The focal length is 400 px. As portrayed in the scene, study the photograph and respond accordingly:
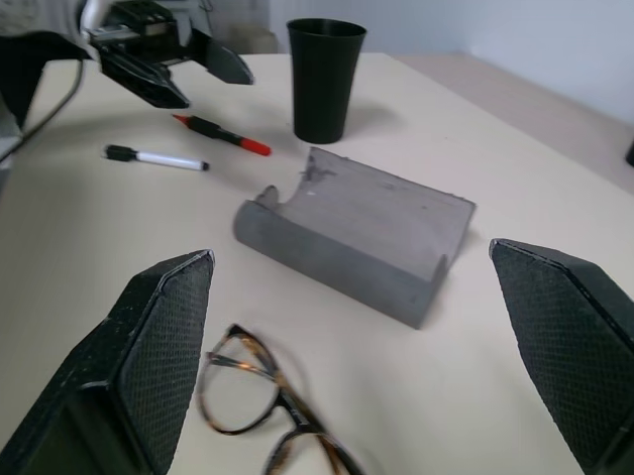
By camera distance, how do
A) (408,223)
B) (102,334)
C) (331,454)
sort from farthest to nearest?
(408,223), (331,454), (102,334)

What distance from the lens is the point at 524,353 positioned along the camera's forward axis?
3.41 inches

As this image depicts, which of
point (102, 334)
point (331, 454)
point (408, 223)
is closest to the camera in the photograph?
point (102, 334)

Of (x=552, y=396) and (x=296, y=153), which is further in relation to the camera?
(x=296, y=153)

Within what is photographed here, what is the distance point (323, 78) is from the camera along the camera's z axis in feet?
1.256

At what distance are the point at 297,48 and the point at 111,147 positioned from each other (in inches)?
8.12

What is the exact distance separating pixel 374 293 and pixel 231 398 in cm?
10.7

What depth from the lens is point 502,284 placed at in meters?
0.098

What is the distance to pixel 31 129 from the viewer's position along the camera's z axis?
1.382 feet

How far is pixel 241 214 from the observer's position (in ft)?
0.959

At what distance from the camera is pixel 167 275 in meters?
0.076

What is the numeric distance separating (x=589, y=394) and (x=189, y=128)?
0.454 metres

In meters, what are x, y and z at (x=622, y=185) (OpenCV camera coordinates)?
(0.338, -0.058, 0.435)

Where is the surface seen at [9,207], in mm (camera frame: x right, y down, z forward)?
(-258, -25, 326)

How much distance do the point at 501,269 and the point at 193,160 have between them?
346mm

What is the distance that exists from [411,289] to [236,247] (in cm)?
13.6

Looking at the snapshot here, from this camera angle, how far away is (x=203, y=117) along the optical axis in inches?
19.06

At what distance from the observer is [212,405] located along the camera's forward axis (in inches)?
8.15

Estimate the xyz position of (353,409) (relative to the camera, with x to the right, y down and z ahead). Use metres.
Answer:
(0.020, 0.092, 0.210)

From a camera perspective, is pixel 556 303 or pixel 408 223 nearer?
pixel 556 303

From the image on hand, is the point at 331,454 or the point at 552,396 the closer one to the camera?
the point at 552,396

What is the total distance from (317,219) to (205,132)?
0.633ft

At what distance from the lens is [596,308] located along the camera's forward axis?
6.6cm
